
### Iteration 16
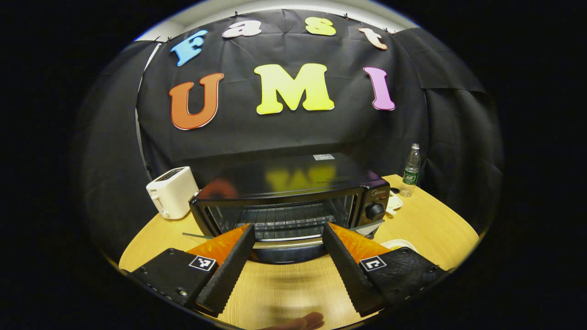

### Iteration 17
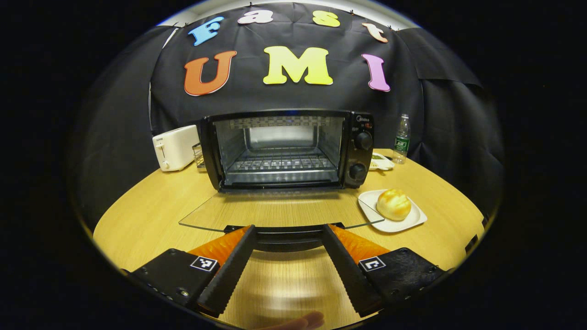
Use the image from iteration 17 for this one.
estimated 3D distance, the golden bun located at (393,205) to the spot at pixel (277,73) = 66.9 cm.
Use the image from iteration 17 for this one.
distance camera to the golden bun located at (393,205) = 20.2 cm.
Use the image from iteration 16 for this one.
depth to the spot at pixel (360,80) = 50.6 cm.
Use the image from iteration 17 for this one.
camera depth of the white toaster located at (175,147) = 35.9 cm.
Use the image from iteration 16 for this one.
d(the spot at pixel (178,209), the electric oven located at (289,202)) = 40.7 cm.
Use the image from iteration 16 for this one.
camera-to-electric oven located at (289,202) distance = 18.2 cm.
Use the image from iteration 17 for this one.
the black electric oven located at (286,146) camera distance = 45.4 cm.
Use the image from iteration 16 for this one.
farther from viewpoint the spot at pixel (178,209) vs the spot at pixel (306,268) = The spot at pixel (178,209).
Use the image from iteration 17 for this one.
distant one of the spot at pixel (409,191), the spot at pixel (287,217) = The spot at pixel (409,191).
